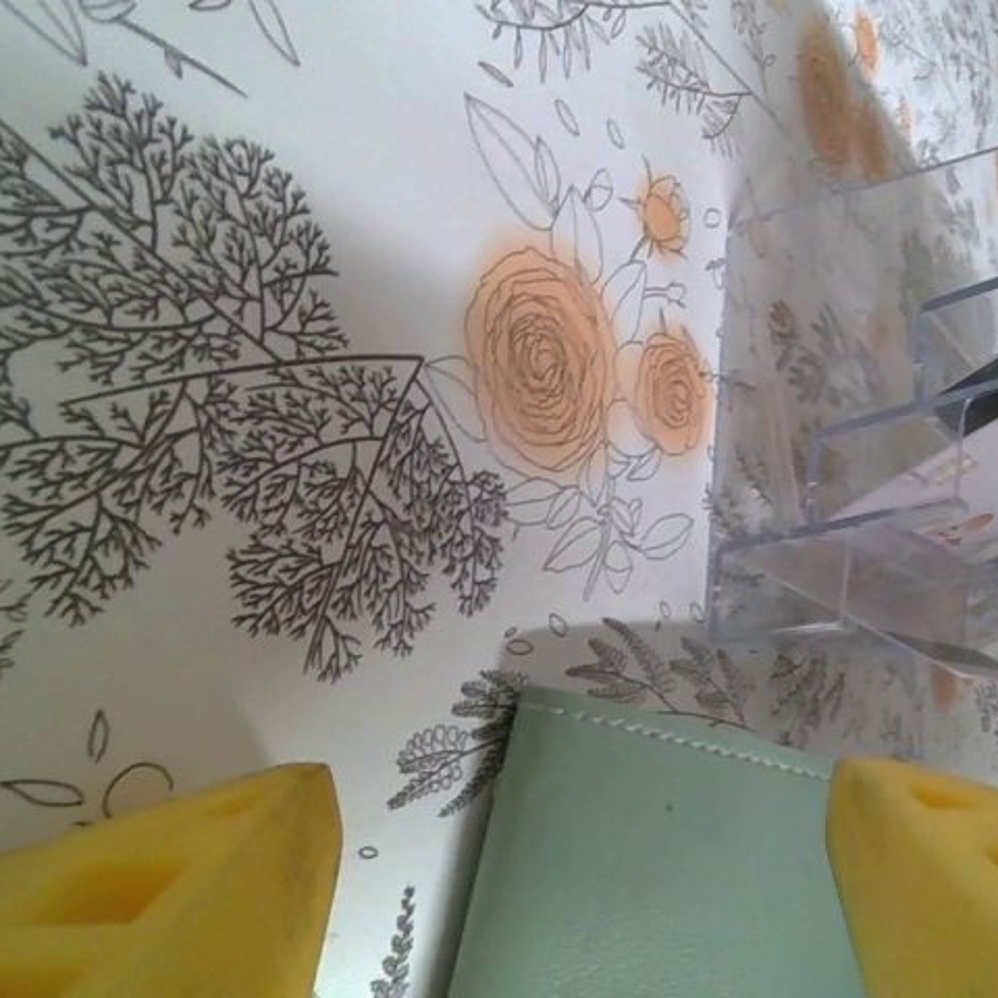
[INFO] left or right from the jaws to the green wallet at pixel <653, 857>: Right.
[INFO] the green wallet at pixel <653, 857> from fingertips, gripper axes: 1.0 cm to the right, 2.7 cm down, 1.5 cm forward.
